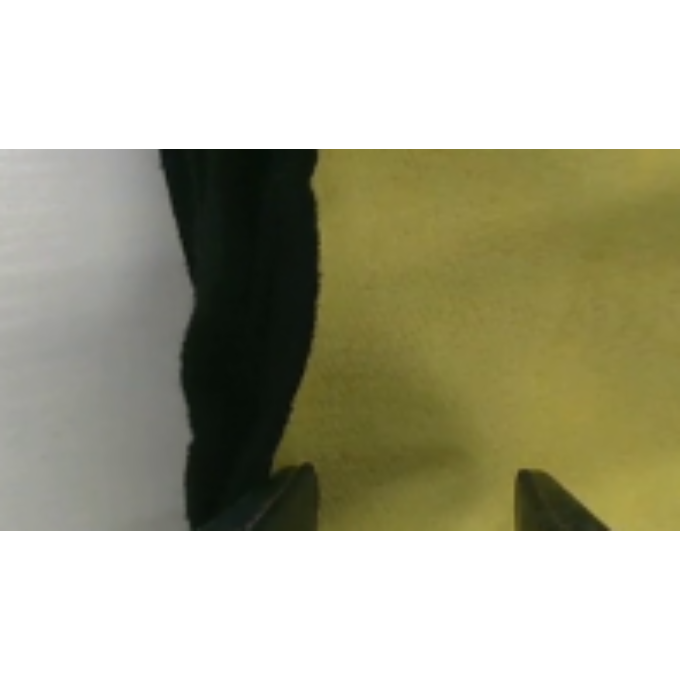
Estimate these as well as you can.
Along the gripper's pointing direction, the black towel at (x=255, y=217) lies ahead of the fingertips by 2 cm.
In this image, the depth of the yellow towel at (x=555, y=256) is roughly 16 cm.
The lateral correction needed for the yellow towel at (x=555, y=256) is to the right.
